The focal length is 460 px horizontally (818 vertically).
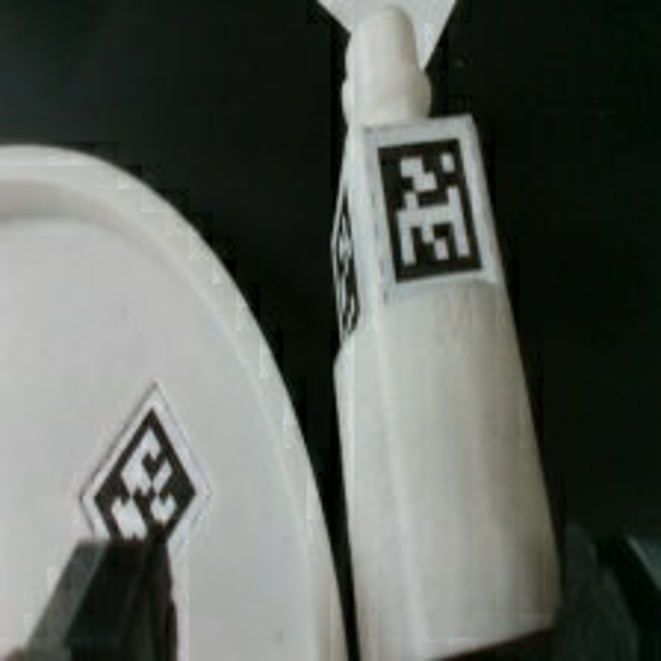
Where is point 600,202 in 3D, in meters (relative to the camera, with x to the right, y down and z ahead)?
(0.081, -0.021, 0.144)

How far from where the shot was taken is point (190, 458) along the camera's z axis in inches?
5.08

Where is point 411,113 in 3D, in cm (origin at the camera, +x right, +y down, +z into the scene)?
(2.0, -3.1, 12.1)

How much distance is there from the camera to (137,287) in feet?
0.455

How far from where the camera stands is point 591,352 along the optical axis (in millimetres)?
133

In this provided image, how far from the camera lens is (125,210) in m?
0.137

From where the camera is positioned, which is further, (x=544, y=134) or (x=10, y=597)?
(x=544, y=134)

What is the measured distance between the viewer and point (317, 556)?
0.364 feet

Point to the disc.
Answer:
(149,326)

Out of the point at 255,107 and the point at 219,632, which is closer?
the point at 219,632

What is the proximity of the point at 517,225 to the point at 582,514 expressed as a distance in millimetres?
50

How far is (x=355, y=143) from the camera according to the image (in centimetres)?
11.4

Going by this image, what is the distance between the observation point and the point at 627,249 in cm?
14.0

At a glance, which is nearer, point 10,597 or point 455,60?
point 10,597

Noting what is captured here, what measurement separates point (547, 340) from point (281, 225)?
81mm

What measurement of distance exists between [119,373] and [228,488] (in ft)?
0.128

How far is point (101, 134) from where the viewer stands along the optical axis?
158 millimetres

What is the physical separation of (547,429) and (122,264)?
0.413 ft
